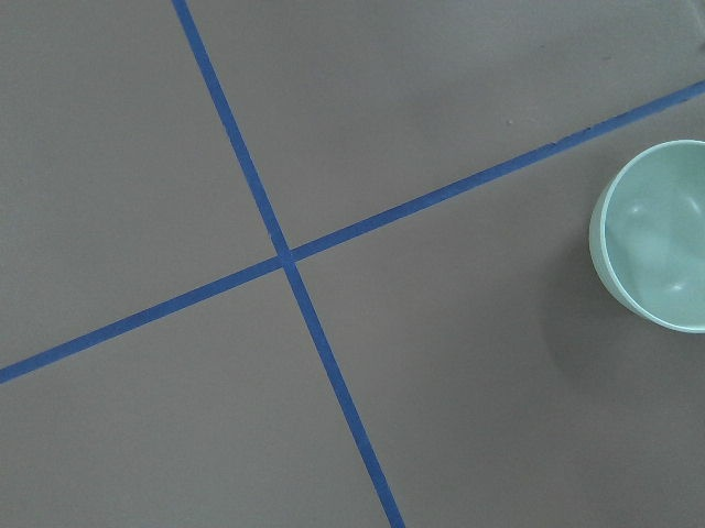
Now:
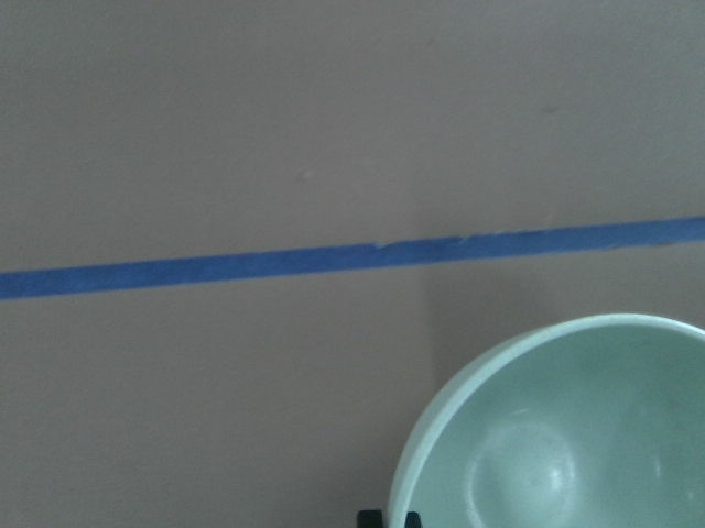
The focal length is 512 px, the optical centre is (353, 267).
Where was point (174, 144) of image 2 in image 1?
[444, 126]
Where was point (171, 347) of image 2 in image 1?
[476, 220]
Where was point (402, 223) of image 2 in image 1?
[561, 129]
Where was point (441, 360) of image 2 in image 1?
[602, 188]
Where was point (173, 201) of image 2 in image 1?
[453, 152]
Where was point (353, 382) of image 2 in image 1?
[565, 211]
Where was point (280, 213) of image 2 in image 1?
[503, 142]
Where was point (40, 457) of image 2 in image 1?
[435, 289]
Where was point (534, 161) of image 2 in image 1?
[612, 79]
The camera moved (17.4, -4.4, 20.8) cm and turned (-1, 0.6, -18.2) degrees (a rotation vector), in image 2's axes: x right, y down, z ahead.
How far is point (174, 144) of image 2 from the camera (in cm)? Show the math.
Same point in image 1: (444, 126)
Lens distortion: small
With the camera's turn undone = (444, 126) rotated by (1, -0.6, 18.2) degrees = (480, 152)
Shift in x = 480 - 174 = 306 px
Pixels from centre = 480 - 353 = 127 px
Depth = (focal length * move right - pixels from centre * move ahead) / shift = (512 * 17.4 - 127 * 20.8) / 306 = (8908.8 - 2641.6) / 306 = 6267.2 / 306 = 20.5 cm
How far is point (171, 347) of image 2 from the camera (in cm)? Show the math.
Same point in image 1: (476, 220)
Lens distortion: small
With the camera's turn undone = (476, 220) rotated by (1, -0.6, 18.2) degrees = (480, 251)
Shift in x = 480 - 171 = 309 px
Pixels from centre = 480 - 353 = 127 px
Depth = (focal length * move right - pixels from centre * move ahead) / shift = (512 * 17.4 - 127 * 20.8) / 309 = (8908.8 - 2641.6) / 309 = 6267.2 / 309 = 20.3 cm
